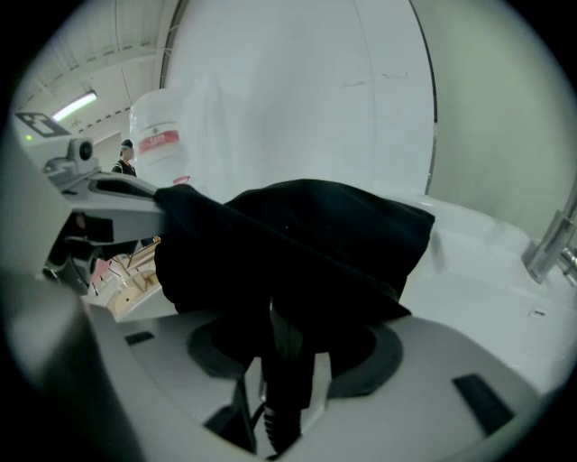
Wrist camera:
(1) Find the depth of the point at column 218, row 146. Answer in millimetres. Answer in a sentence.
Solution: The distance between the lens and the point at column 218, row 146 is 572 mm.
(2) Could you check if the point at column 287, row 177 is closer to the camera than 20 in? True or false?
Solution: true
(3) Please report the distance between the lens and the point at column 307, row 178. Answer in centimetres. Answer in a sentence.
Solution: The point at column 307, row 178 appears at a camera distance of 30.7 cm.
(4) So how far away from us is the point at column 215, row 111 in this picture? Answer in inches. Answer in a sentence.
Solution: The camera sees the point at column 215, row 111 at a depth of 18.4 in.
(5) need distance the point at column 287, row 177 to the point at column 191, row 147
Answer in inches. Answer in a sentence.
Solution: The real-world distance between the point at column 287, row 177 and the point at column 191, row 147 is approximately 25.1 in.
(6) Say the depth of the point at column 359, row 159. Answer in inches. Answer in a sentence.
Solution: In camera coordinates, the point at column 359, row 159 has a depth of 8.7 in.
